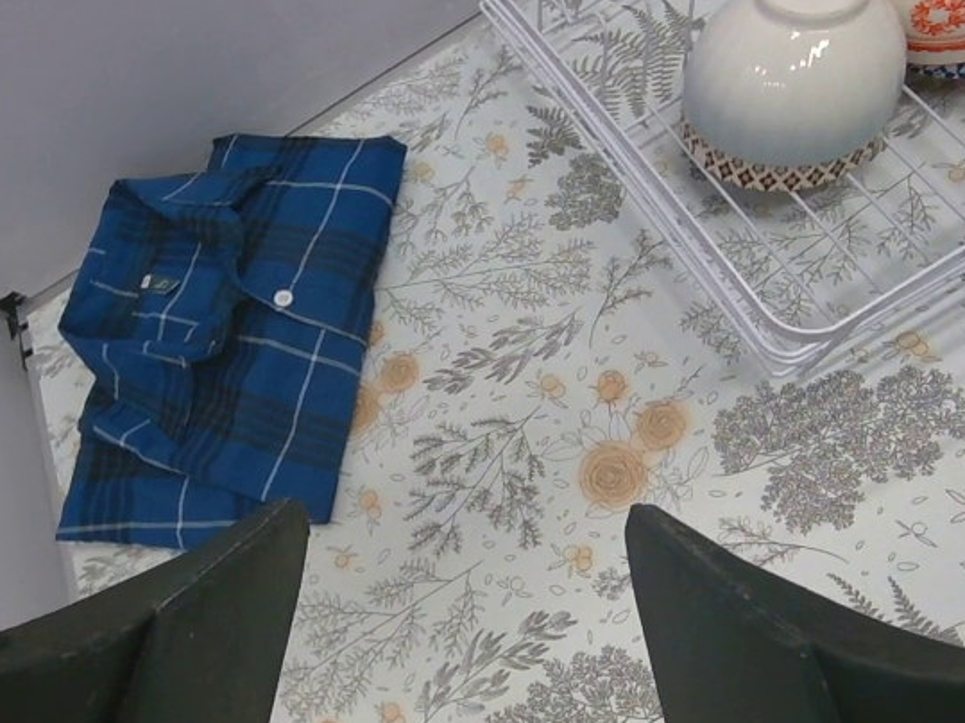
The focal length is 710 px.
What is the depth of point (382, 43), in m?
0.559
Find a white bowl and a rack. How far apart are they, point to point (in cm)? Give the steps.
White bowl: at (794, 77), depth ~ 35.6 cm
Rack: at (813, 269), depth ~ 41.4 cm
Gap across the image ~ 9.3 cm
Depth gap = 41.4 - 35.6 = 5.8 cm
Distance = sqrt(gap across the image**2 + depth gap**2) = sqrt(9.3**2 + 5.8**2) = 11.0 cm
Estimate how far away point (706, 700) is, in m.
0.101
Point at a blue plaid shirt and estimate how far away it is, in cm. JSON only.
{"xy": [221, 308], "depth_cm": 49.2}
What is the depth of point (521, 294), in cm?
46.8
